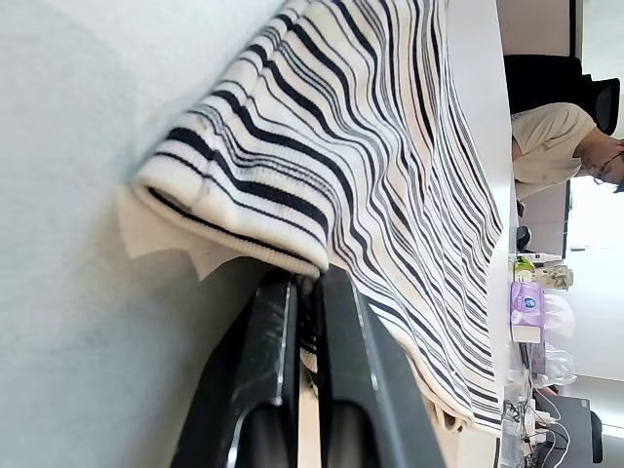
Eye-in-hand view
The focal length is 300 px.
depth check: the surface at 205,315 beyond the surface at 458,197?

No

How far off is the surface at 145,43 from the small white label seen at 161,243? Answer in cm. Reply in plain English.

From the small white label seen at 161,243 to the surface at 145,43 it is 4.7 centimetres.

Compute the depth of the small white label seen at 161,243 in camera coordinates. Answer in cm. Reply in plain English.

The image puts the small white label seen at 161,243 at a depth of 6.8 centimetres.

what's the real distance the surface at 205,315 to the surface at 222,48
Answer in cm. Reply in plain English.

The distance separating the surface at 205,315 and the surface at 222,48 is roughly 7.2 centimetres.

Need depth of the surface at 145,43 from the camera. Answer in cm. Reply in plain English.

The surface at 145,43 lies at roughly 6.9 centimetres from the camera.

